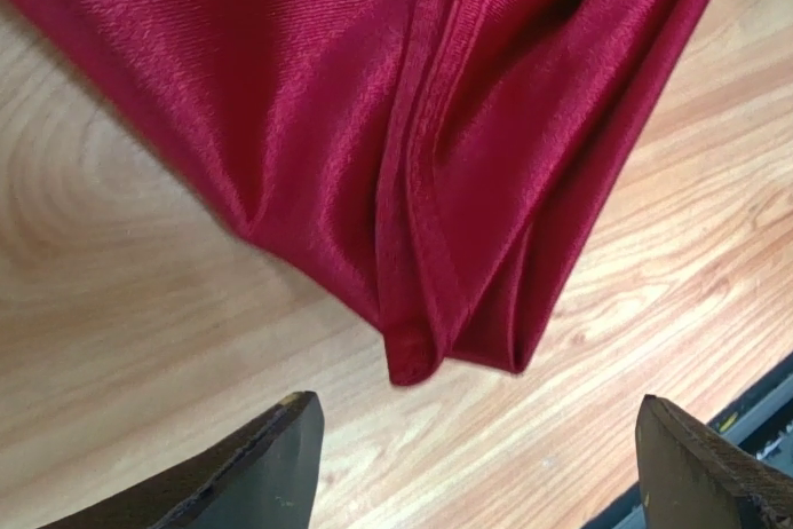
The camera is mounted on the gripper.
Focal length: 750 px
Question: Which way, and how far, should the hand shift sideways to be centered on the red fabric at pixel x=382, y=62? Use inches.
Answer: left 0.8 in

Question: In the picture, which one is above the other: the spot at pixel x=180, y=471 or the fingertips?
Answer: the fingertips

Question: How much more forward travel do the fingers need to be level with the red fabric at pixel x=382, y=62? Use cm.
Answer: approx. 5.8 cm

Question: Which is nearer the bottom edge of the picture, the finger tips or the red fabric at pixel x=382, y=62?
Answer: the finger tips

